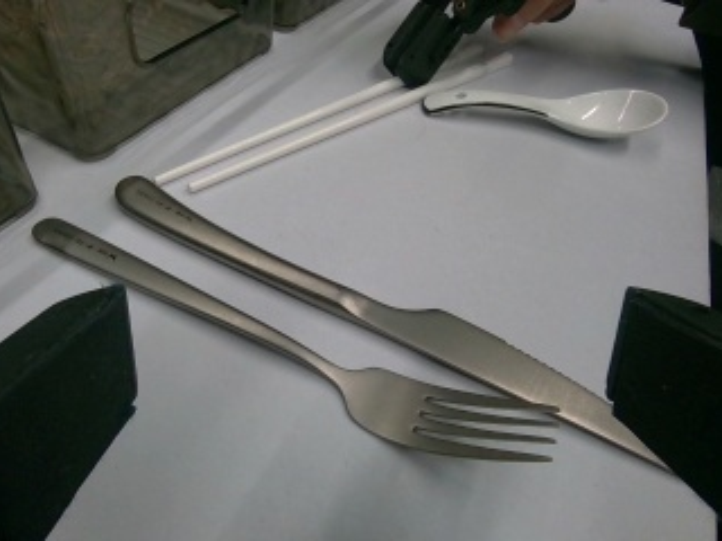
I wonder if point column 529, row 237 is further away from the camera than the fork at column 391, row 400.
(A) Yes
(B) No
(A) Yes
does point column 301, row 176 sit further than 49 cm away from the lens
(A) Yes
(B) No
(B) No
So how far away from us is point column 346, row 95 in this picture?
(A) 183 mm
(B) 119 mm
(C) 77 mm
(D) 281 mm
(D) 281 mm
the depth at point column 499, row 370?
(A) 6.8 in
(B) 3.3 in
(A) 6.8 in
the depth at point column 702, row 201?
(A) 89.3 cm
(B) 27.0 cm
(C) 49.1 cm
(B) 27.0 cm
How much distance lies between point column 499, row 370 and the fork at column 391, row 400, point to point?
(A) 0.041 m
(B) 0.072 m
(A) 0.041 m
